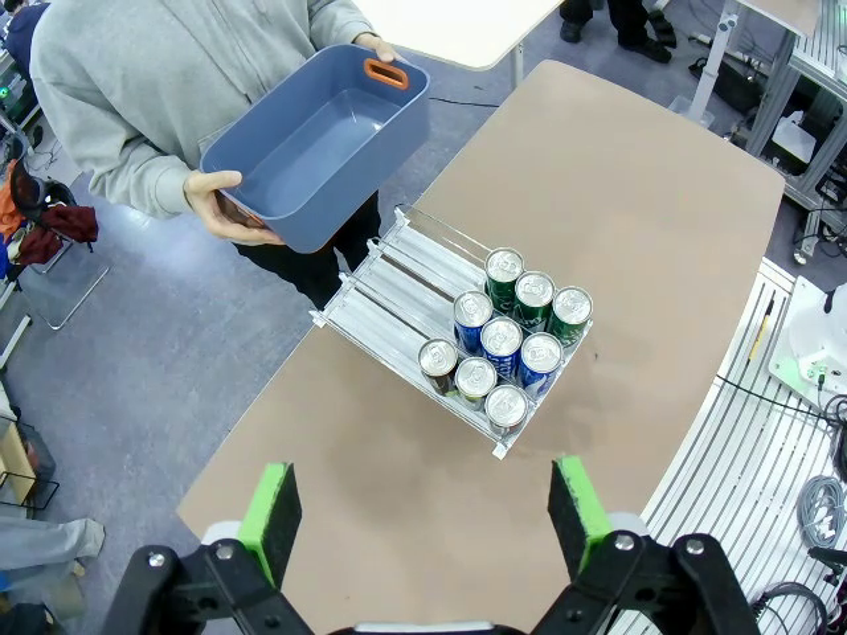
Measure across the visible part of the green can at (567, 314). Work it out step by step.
True size ≈ 4.7 cm
Endpoints: (553, 308), (587, 324)
Size in the image = √((587 − 553)² + (324 − 308)²) = 38 px
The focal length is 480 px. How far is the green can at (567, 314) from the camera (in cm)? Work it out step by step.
Depth = focal length × true size / size in the image = 480 × 4.7 / 38 = 59.4 cm
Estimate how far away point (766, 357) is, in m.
0.768
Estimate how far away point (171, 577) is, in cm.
8.4
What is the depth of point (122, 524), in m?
1.585
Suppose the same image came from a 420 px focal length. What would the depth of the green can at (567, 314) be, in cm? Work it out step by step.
Depth = focal length × true size / size in the image = 420 × 4.7 / 38 = 51.9 cm
